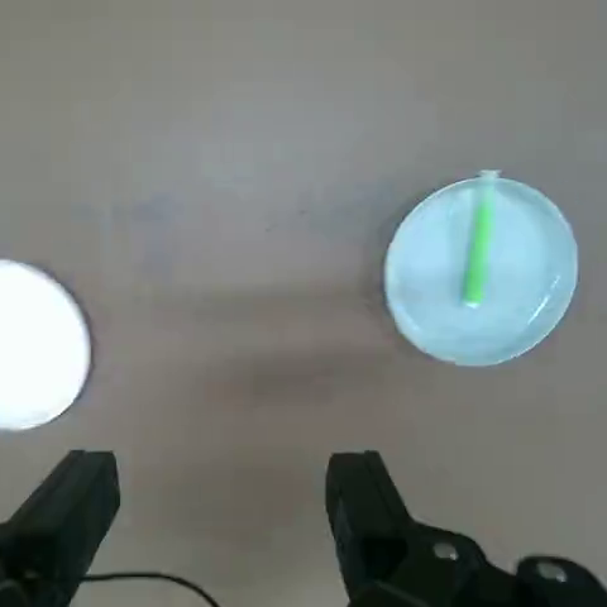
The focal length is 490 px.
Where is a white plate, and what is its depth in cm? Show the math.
Pixel: (3, 343)
Opposite edges: (3, 259), (3, 429)
Span in the image = 429 − 259 = 170 px
True span ≈ 18.6 cm
Depth = focal length × true span ÷ span in the image = 490 × 18.6 ÷ 170 = 53.6 cm
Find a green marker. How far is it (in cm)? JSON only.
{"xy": [476, 253], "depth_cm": 47.8}
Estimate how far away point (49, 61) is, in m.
0.481
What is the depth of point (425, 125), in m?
0.473
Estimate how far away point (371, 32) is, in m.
0.461
